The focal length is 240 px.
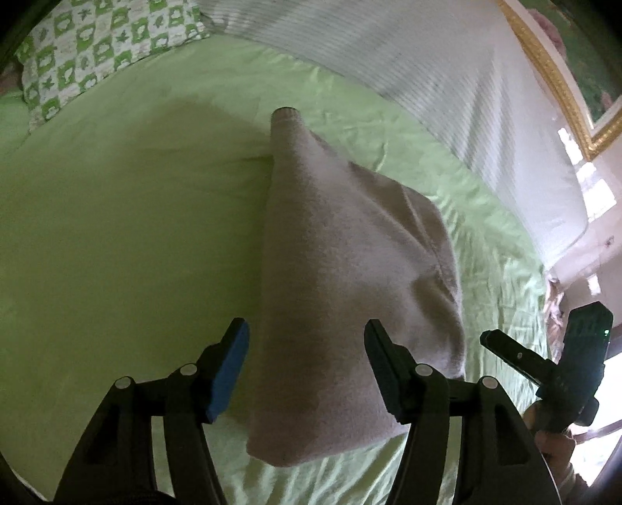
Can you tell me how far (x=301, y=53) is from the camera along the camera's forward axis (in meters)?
0.34

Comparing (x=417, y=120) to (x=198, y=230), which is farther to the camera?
(x=417, y=120)

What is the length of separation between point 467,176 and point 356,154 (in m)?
0.33

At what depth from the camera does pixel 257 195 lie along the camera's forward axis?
0.811ft

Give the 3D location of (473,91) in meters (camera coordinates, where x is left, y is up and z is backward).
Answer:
(-0.324, 0.332, -0.294)

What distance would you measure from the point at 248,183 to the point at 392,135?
0.30 metres

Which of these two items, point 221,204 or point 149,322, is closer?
point 149,322

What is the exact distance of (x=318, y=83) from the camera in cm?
34.7

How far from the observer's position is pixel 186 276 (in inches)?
7.55

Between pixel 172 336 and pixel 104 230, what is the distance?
12.4 centimetres

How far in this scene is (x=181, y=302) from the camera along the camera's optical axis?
0.18 metres

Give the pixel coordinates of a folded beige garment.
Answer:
(350, 295)

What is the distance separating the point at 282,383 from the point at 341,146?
12.72 inches

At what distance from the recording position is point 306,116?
0.32 meters

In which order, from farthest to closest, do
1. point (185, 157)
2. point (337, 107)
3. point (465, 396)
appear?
1. point (337, 107)
2. point (185, 157)
3. point (465, 396)

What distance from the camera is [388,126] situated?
15.13 inches

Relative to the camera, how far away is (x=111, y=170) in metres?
0.18

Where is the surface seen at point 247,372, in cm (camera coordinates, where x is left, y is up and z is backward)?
(5.1, -9.4, -18.3)
